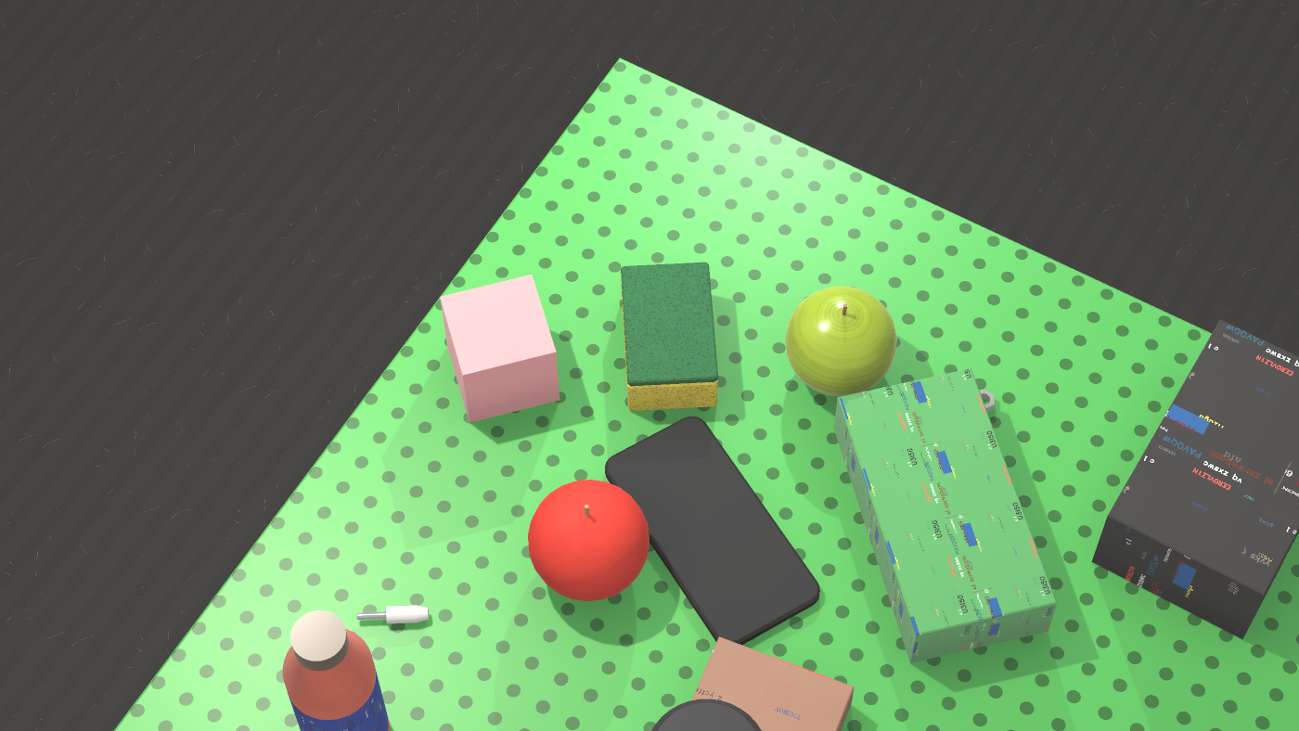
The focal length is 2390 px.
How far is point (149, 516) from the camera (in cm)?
224.2
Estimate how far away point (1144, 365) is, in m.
1.54
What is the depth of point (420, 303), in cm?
236.1
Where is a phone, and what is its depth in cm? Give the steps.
Position in the image: (713, 532)
Edges: (663, 563), (759, 499)
Apparent span = sqrt((759 - 663)**2 + (563 - 499)**2) = 115 px
Physical span ~ 7.3 cm
Depth = focal length * physical span / apparent span = 2390 * 7.3 / 115 = 151.7 cm
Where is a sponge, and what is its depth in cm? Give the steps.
Position in the image: (669, 336)
Edges: (665, 264), (674, 408)
Apparent span = sqrt((674 - 665)**2 + (408 - 264)**2) = 144 px
Physical span ~ 9.4 cm
Depth = focal length * physical span / apparent span = 2390 * 9.4 / 144 = 156.0 cm
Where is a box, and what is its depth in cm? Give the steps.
Position in the image: (943, 516)
Edges: (902, 383), (987, 645)
Apparent span = sqrt((987 - 902)**2 + (645 - 383)**2) = 275 px
Physical span ~ 17.1 cm
Depth = focal length * physical span / apparent span = 2390 * 17.1 / 275 = 148.6 cm
